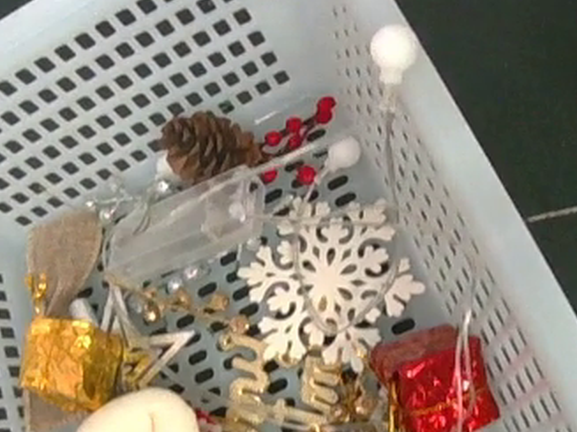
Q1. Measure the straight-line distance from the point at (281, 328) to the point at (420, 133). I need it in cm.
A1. ~12.6 centimetres

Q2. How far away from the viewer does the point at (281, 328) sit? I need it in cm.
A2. ~31.5 centimetres

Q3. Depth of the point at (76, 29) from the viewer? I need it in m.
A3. ~0.294 metres

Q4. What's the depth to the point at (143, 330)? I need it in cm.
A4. ~34.3 centimetres

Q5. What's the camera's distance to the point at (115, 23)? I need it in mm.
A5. ~297 millimetres

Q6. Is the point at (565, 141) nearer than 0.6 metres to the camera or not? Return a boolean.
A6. true

